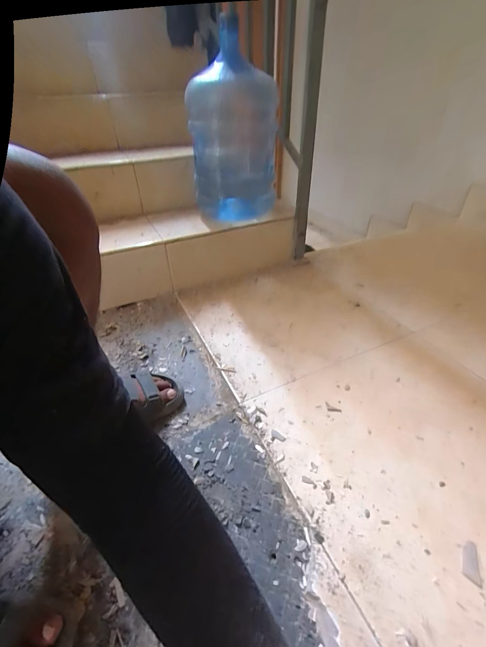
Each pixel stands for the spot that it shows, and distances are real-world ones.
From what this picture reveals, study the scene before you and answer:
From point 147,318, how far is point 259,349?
0.36 metres

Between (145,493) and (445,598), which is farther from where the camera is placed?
(445,598)

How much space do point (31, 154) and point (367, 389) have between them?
2.256 feet

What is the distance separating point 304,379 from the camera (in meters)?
0.70

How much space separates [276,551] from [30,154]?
58.5 centimetres

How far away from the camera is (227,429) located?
2.004ft

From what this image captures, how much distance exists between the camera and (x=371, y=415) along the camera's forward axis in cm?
62.3

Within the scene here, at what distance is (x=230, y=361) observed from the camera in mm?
754

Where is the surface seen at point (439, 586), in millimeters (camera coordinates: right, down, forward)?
(259, 347, 407)

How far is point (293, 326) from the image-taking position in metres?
0.91

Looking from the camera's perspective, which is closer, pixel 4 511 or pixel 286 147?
pixel 4 511

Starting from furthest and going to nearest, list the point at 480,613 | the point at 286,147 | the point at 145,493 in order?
the point at 286,147 → the point at 480,613 → the point at 145,493

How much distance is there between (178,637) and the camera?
9.11 inches

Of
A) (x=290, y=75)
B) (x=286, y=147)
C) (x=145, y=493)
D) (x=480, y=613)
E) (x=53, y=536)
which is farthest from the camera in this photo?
(x=286, y=147)

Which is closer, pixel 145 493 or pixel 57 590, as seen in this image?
pixel 145 493

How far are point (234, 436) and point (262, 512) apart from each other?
143 mm

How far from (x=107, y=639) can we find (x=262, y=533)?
22.6cm

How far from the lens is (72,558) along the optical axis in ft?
1.48

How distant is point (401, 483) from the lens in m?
0.51

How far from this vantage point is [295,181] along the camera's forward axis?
1.04m

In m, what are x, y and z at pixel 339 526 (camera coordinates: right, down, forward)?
(0.145, 0.305, 0.462)

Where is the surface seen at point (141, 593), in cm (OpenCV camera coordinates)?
(-7.9, 21.0, 24.0)

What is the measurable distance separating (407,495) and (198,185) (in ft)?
3.25
